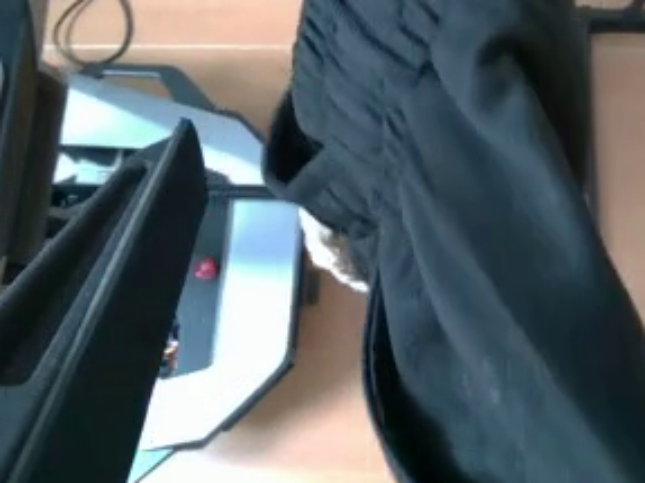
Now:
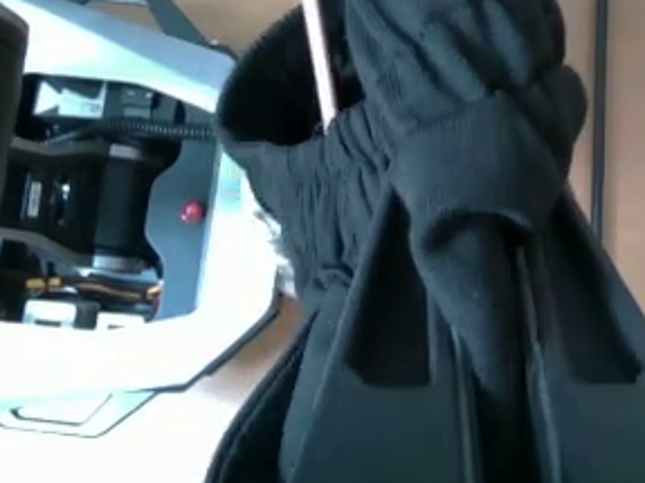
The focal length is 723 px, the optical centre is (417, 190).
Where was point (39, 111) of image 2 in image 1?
[57, 180]
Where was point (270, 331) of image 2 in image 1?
[286, 383]
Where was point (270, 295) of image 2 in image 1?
[285, 346]
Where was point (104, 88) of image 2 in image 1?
[119, 156]
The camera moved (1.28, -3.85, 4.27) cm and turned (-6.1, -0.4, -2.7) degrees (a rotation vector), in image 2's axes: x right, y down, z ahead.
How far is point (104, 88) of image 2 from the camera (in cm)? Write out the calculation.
Same point in image 1: (119, 156)
Lens distortion: small
Without the rotation = (119, 156) rotated by (6.1, 0.4, 2.7) degrees = (125, 64)
Parallax in y = 64 − 88 = -24 px
Pixels from centre = 64 − 190 = -126 px
Depth = (focal length × move down − pixels from centre × move ahead) / parallax = (723 × (-3.85) − (-126) × 4.27) / (-24) = (-2783.55 − (-538.02)) / (-24) = -2245.53 / (-24) = 93.6 cm
